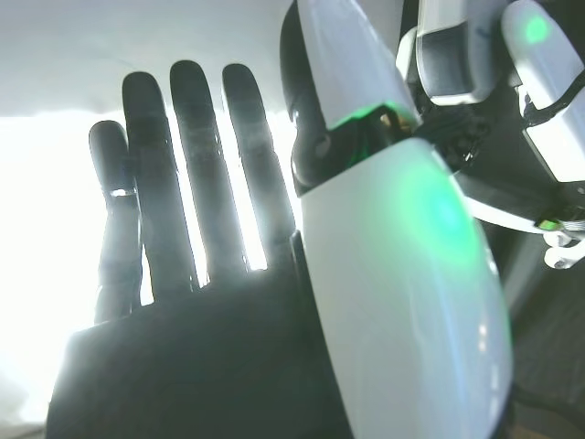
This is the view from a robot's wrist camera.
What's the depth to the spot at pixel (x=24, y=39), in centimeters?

22.7 cm

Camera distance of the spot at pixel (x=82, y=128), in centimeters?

27.3 cm

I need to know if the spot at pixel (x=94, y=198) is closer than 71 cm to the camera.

yes

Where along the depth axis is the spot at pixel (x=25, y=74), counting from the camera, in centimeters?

23.5 cm

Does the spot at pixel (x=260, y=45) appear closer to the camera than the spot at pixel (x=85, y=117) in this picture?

no

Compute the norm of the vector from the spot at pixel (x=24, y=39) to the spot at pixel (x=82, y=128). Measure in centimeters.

8.0 cm

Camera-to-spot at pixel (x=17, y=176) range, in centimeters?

25.8 cm

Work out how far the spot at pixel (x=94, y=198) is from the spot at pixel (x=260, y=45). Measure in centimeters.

25.6 cm

